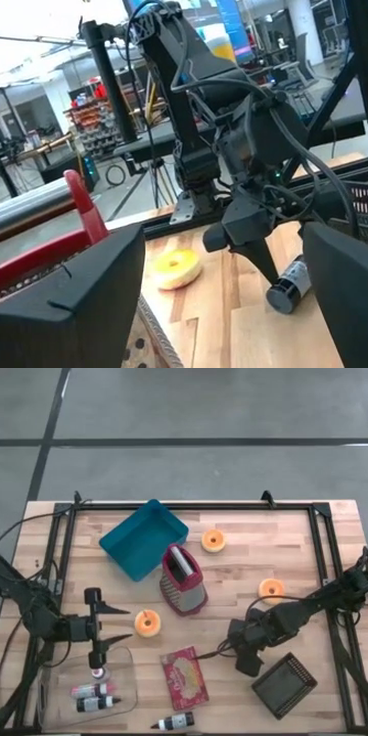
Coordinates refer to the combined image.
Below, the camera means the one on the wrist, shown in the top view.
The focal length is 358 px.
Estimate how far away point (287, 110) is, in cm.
36.4
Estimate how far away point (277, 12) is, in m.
4.44
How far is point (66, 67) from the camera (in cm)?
488.6
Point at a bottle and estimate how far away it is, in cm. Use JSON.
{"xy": [290, 285], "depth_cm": 42.4}
